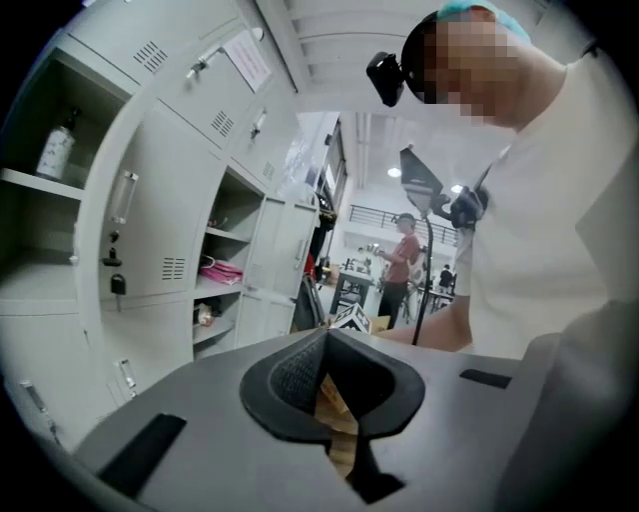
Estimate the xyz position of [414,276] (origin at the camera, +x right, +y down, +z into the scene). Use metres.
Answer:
(1.025, 0.236, 1.542)

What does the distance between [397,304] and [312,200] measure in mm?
1479

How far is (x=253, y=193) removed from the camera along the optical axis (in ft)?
2.33

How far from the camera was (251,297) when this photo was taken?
66.8 cm

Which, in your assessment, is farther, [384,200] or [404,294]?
[384,200]

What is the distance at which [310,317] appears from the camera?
106.8cm

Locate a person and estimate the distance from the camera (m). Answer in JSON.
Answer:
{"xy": [399, 261], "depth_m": 1.625}

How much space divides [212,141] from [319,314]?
1.19 meters

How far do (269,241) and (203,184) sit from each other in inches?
13.99

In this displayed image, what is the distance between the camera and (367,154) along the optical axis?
4771 millimetres

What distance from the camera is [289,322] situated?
0.70 m

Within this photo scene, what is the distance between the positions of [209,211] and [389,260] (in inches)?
68.91

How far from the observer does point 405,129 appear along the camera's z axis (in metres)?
3.23

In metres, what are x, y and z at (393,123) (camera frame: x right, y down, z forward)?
(1.954, -3.654, 3.187)

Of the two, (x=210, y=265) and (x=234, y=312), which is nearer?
(x=210, y=265)

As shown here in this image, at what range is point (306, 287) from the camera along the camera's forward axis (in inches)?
42.82

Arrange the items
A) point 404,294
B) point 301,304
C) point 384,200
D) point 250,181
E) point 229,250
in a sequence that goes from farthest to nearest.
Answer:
point 384,200 > point 404,294 > point 301,304 > point 229,250 > point 250,181

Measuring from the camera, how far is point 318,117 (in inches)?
66.02
